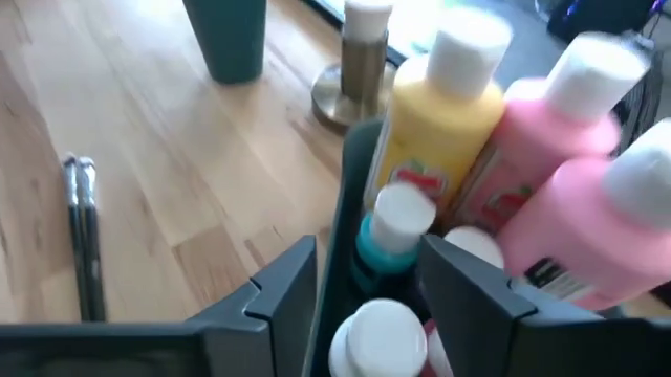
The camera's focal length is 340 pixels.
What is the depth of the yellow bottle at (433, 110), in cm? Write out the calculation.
Real size ≈ 4.5 cm
Edges: (391, 99), (493, 127)
Size in pixels = √((493 - 391)² + (127 - 99)²) = 106 px
Depth = focal length × real size / size in pixels = 340 × 4.5 / 106 = 14.4 cm
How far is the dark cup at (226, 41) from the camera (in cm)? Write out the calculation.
Real size ≈ 5.9 cm
Edges: (198, 41), (263, 41)
Size in pixels = 263 - 198 = 65 px
Depth = focal length × real size / size in pixels = 340 × 5.9 / 65 = 30.9 cm
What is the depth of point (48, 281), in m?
0.212
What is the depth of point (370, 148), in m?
0.218
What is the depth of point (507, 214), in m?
0.160
